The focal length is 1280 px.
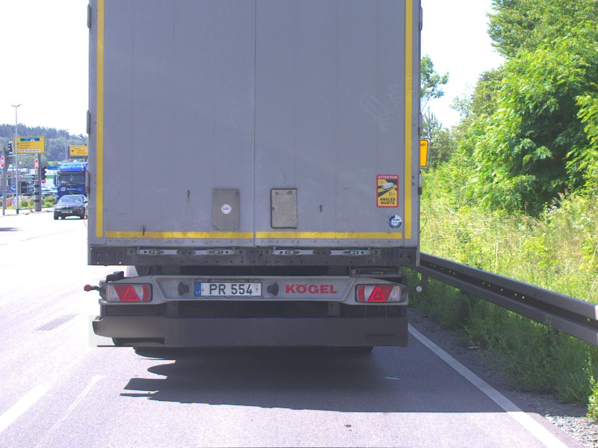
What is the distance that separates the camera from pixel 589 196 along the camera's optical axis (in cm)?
2661

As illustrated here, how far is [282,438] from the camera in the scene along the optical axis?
825 cm

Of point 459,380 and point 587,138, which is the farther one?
point 587,138

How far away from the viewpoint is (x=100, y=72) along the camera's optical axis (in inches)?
366

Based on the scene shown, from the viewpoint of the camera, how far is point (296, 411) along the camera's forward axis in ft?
30.4

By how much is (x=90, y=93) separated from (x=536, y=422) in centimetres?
405

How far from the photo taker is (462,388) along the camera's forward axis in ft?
33.0

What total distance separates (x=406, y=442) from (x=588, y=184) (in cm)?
2198

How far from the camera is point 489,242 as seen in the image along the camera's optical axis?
2740 cm

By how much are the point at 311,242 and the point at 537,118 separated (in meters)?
20.8

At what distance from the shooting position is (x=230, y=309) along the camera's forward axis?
35.6 feet

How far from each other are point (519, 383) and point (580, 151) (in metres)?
19.0

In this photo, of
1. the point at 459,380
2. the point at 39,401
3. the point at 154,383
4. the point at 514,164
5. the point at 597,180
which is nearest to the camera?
the point at 39,401

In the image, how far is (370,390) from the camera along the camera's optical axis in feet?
33.4

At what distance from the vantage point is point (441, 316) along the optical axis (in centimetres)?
1690

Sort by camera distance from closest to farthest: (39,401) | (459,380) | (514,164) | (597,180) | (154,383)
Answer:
(39,401)
(154,383)
(459,380)
(597,180)
(514,164)

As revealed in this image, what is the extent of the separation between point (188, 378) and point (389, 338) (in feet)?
6.25

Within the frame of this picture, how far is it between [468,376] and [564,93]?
61.0 ft

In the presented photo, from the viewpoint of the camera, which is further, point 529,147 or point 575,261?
point 529,147

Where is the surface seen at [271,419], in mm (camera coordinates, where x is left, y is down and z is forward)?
(197, 1389, 9170)

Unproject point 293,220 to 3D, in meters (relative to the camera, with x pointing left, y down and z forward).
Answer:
(0.04, -0.02, 9.86)

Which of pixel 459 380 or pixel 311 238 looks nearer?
pixel 311 238

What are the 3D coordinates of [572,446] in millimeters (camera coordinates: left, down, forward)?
(-1725, 1400, 8103)
